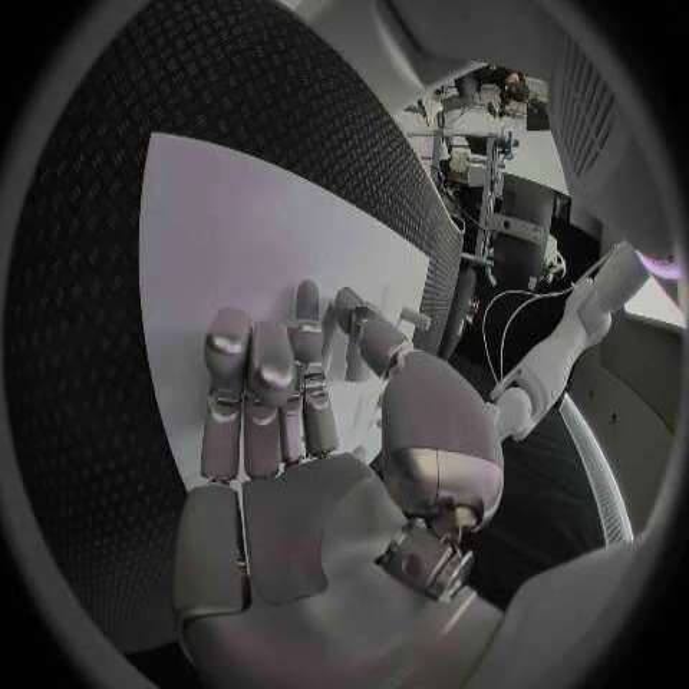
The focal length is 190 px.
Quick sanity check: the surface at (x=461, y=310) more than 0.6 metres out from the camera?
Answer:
Yes
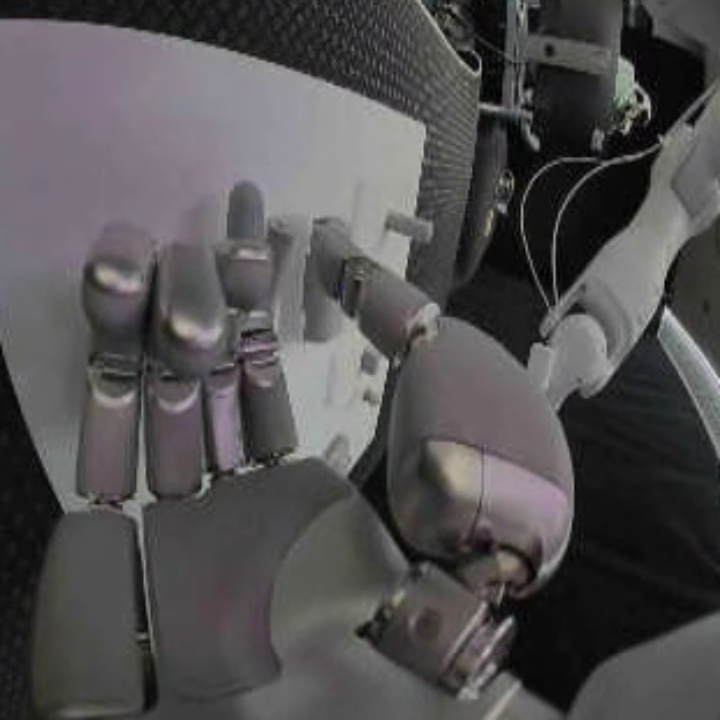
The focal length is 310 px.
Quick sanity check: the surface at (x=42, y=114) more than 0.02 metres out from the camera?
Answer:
Yes
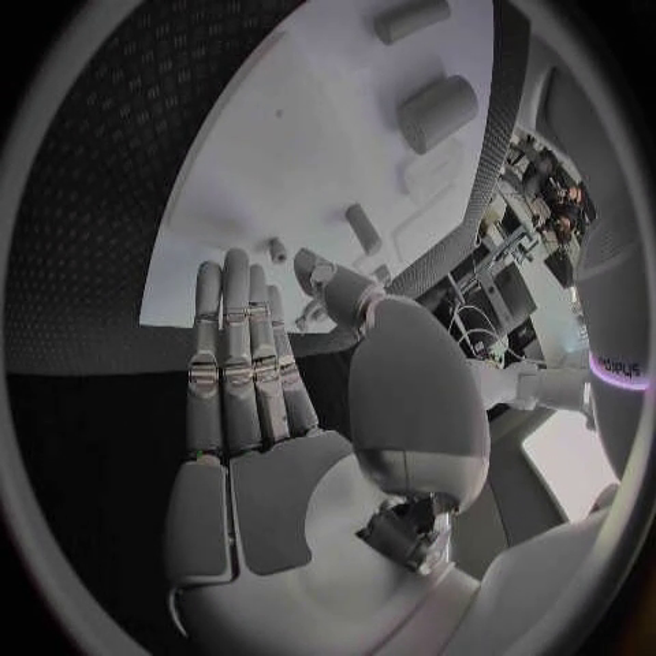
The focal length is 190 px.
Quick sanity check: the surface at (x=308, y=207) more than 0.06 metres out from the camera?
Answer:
Yes
